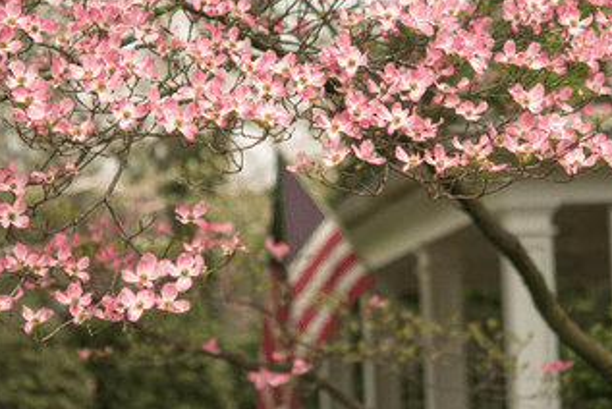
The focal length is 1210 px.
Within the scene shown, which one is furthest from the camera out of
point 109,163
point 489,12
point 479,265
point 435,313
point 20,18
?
point 109,163

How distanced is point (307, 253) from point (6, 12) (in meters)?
5.88

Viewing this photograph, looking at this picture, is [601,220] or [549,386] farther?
[601,220]

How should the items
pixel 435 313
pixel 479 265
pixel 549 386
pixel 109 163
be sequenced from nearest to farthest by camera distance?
pixel 549 386, pixel 435 313, pixel 479 265, pixel 109 163

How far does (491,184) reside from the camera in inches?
146

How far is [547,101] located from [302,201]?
626 cm

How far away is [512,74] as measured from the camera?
11.9 feet

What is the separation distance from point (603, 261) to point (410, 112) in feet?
32.5

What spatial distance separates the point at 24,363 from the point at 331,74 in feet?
46.1

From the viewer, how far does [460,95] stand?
159 inches

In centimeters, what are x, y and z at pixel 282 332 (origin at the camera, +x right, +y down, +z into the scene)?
(-12, 67, 642)

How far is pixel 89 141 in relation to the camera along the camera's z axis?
10.5ft

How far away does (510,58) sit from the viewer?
3.45m

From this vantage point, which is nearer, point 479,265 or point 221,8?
point 221,8

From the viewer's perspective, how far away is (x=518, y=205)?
7.64 m

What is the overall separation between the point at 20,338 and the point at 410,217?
26.8 feet

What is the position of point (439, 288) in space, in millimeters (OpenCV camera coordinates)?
(1091, 685, 9914)

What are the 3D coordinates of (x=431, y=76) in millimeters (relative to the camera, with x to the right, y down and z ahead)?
(359, -368, 3444)

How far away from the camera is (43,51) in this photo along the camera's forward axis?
3948mm

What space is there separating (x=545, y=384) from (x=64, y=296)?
14.8 ft

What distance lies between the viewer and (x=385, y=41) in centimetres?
401

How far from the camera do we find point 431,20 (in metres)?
3.54

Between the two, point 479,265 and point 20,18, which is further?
point 479,265
